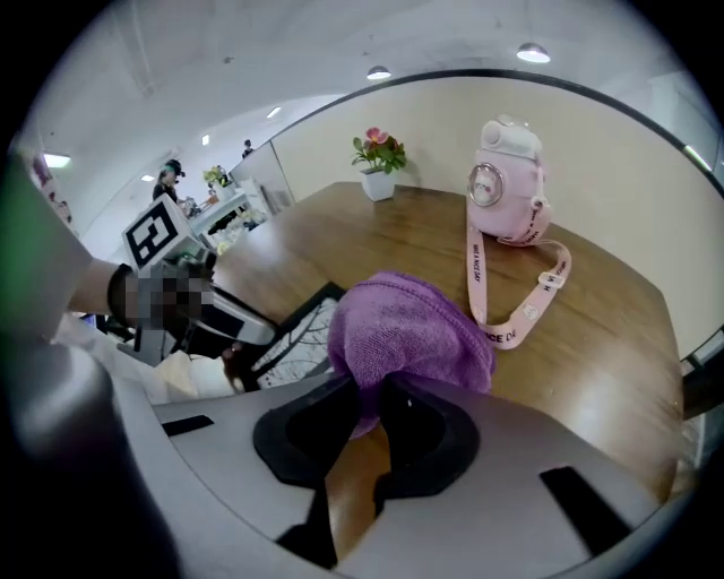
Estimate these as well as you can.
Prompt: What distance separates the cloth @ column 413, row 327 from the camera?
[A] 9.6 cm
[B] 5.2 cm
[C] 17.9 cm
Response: A

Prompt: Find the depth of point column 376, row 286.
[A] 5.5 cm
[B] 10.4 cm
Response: B

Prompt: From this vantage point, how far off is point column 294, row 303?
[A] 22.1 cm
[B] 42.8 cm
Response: A

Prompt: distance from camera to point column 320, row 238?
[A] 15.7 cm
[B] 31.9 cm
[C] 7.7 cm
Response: B

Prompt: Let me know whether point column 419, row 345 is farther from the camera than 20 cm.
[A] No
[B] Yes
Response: A

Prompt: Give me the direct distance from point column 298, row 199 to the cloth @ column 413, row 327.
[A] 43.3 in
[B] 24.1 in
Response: A

